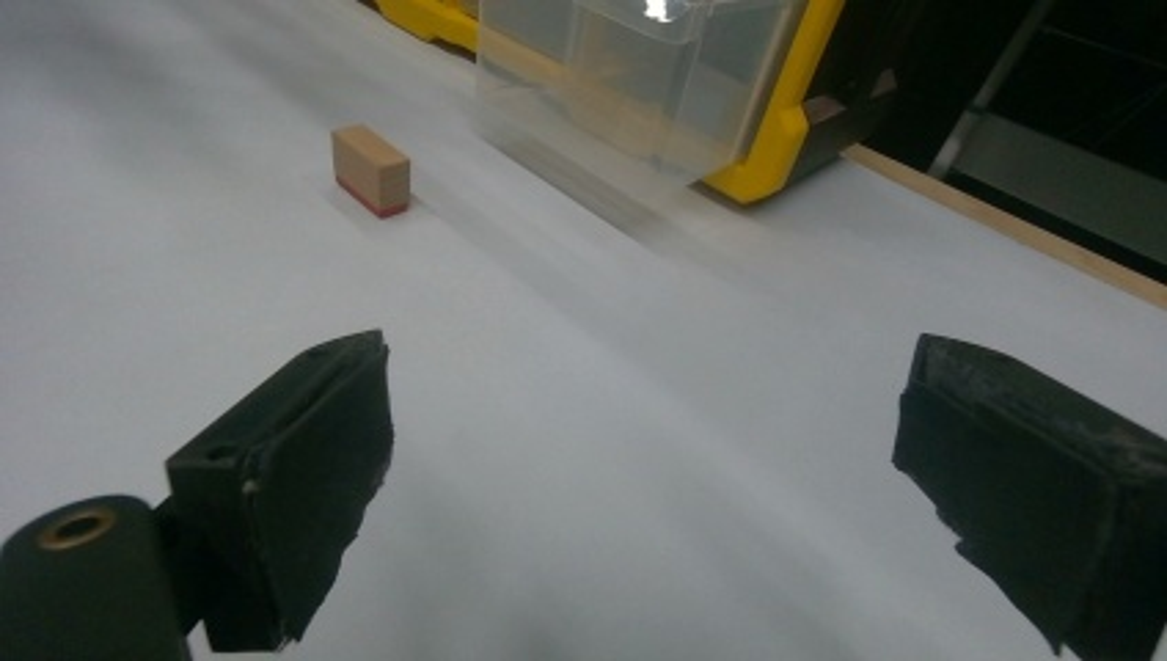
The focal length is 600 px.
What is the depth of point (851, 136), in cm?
35.0
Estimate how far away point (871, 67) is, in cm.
31.6
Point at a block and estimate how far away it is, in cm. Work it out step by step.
Pixel: (370, 166)
Endpoints: (334, 139), (408, 200)
Size in pixels = sqrt((408 - 334)**2 + (200 - 139)**2) = 96 px
Actual size ~ 3.9 cm
Depth = focal length * actual size / size in pixels = 600 * 3.9 / 96 = 24.4 cm
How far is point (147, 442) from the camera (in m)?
0.156
